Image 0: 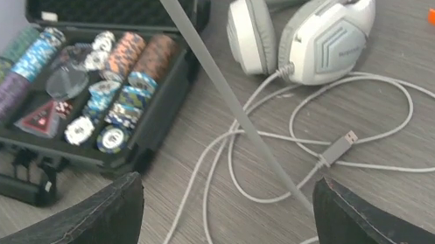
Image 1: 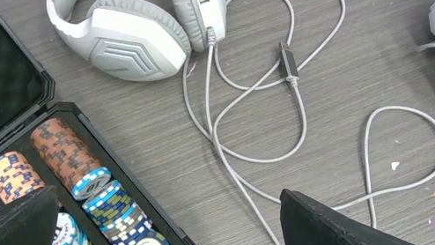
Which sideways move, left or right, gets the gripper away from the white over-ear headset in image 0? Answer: Left.
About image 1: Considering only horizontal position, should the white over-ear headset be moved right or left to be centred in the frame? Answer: Right.
